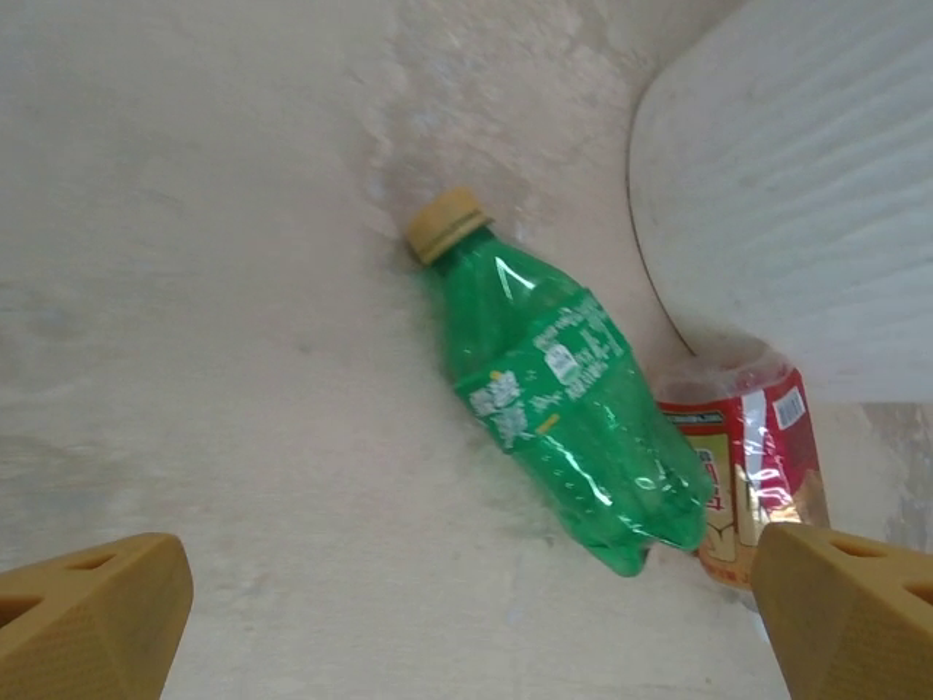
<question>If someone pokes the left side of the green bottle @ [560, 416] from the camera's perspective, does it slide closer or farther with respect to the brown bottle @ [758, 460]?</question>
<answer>closer</answer>
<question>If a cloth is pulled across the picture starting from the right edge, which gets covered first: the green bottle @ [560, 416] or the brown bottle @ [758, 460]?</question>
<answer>the brown bottle</answer>
